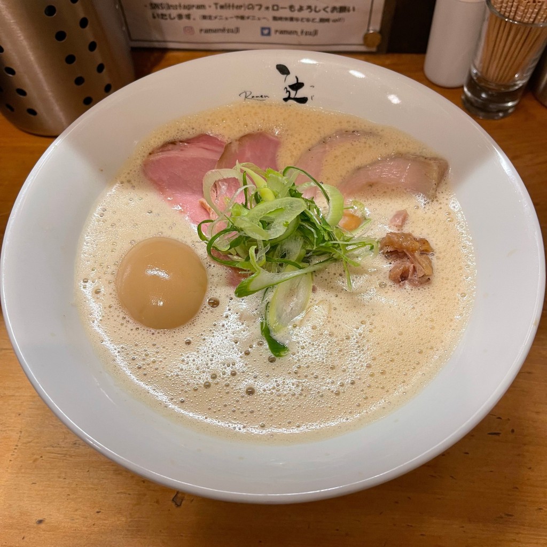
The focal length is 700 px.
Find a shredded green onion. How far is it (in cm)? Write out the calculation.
Location: (279, 240)
Opposite edges: (232, 169), (311, 292)
Apparent size = √((311 - 232)² + (292 - 169)²) = 146 px
Real size ≈ 6.9 cm
Depth = focal length · real size / apparent size = 700 · 6.9 / 146 = 33.1 cm
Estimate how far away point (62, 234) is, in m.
0.336
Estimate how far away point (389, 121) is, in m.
0.367
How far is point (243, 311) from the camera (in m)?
0.332
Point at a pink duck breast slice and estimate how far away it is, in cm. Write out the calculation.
Location: (399, 175)
Opposite edges: (339, 185), (447, 169)
Apparent size = √((447 - 339)² + (185 - 169)²) = 109 px
Real size ≈ 5.7 cm
Depth = focal length · real size / apparent size = 700 · 5.7 / 109 = 36.6 cm
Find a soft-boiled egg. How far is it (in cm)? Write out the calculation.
Location: (162, 283)
Opposite edges: (144, 240), (178, 326)
Apparent size = √((178 - 144)² + (326 - 240)²) = 92 px
Real size ≈ 4.4 cm
Depth = focal length · real size / apparent size = 700 · 4.4 / 92 = 33.5 cm
